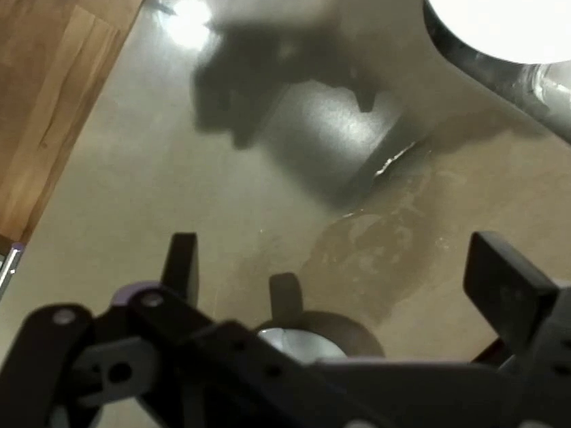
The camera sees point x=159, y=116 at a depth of 23 cm.
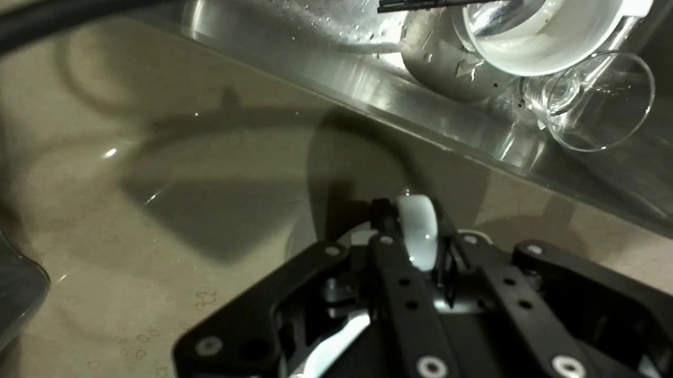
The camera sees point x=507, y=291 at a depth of 9 cm.
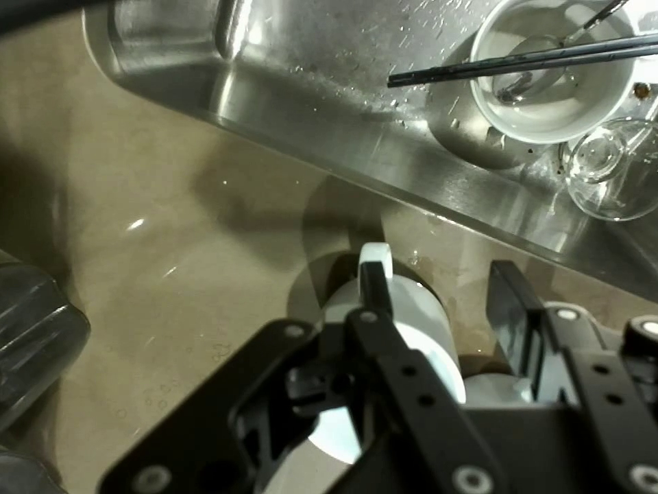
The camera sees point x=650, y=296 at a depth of 28 cm.
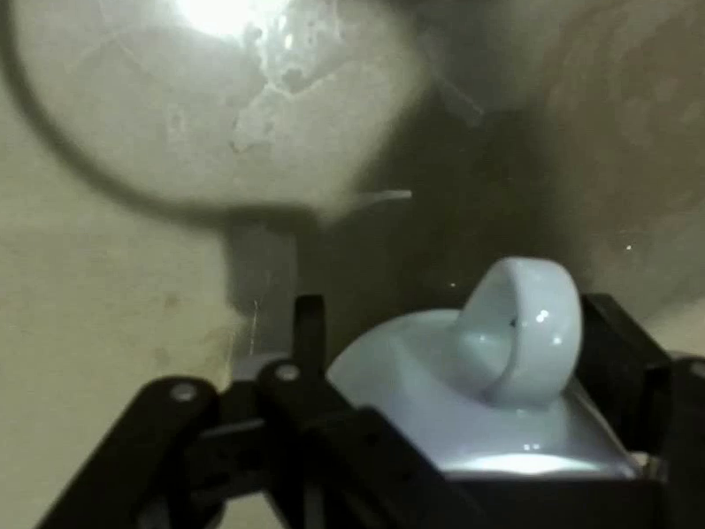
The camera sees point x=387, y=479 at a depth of 8 cm.
